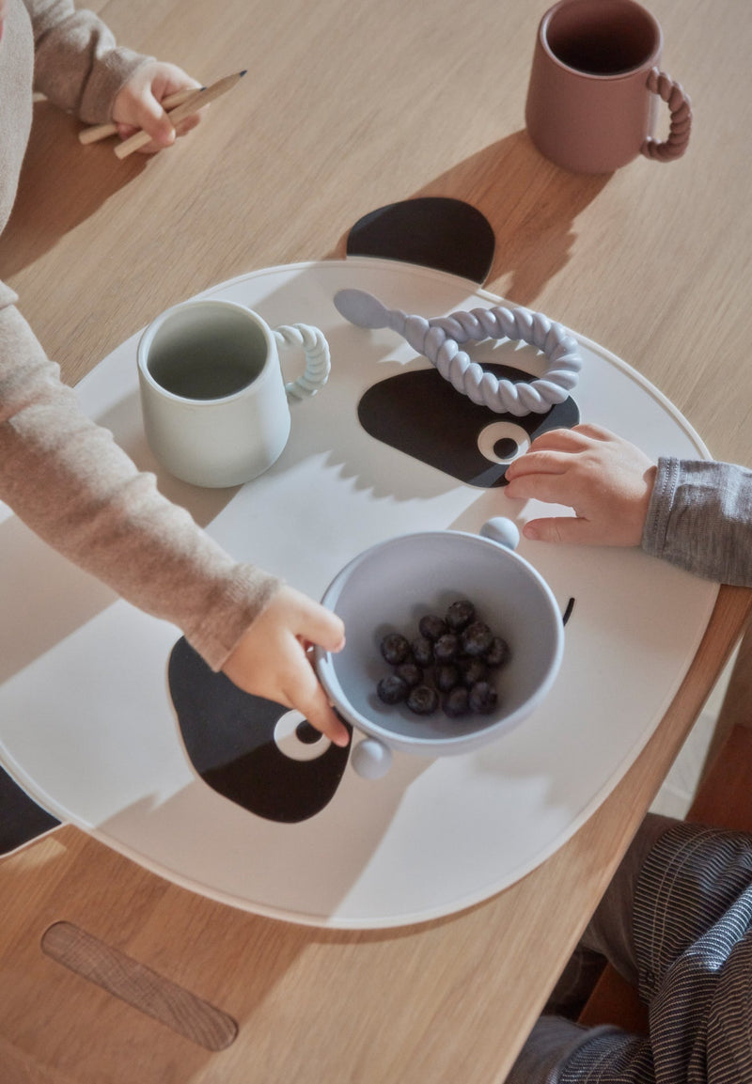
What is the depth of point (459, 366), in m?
0.709
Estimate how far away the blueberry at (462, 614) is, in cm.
59.1
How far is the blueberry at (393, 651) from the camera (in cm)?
58.6
